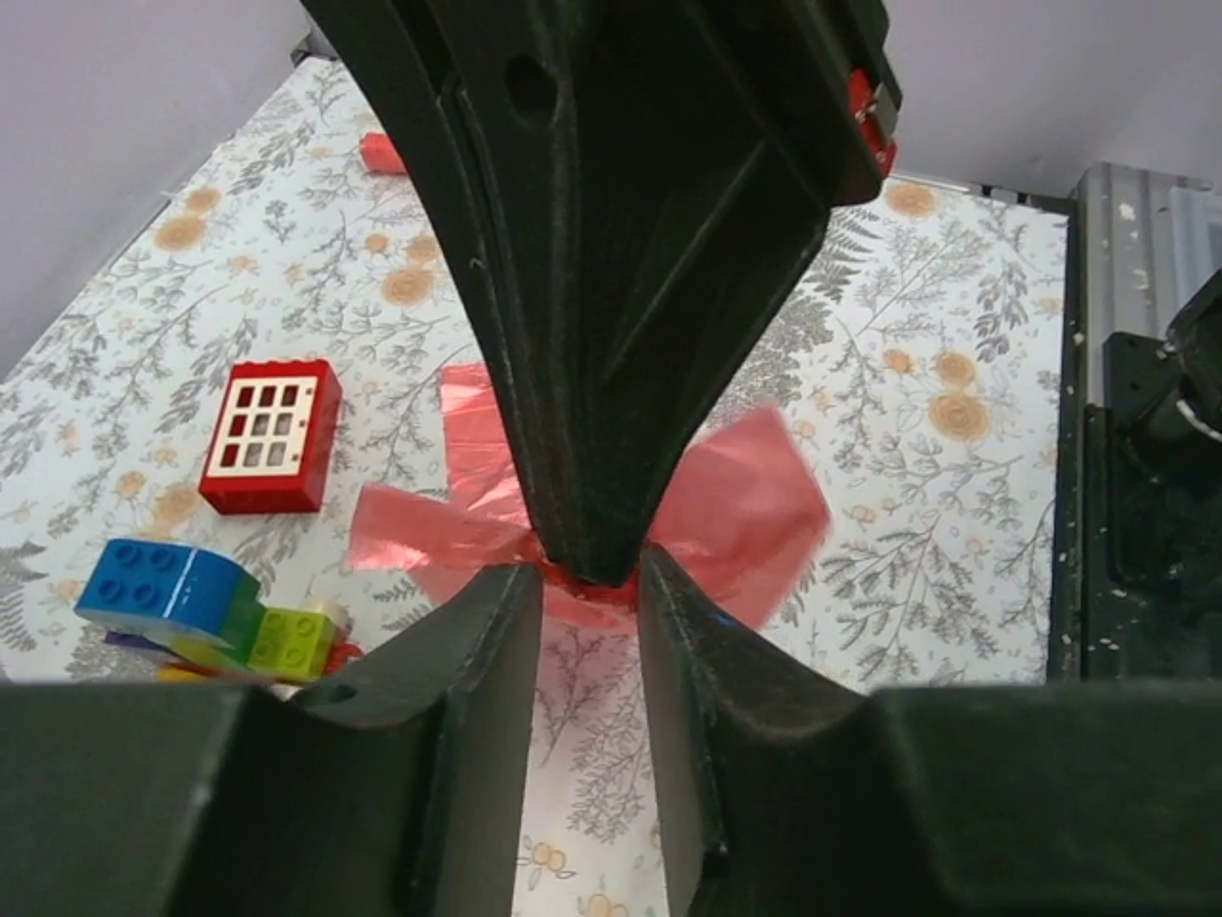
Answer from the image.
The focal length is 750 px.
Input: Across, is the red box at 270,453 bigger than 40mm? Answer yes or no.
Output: yes
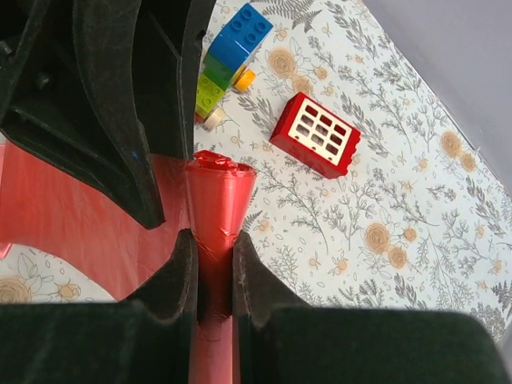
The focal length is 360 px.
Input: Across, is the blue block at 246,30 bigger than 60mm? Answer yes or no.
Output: no
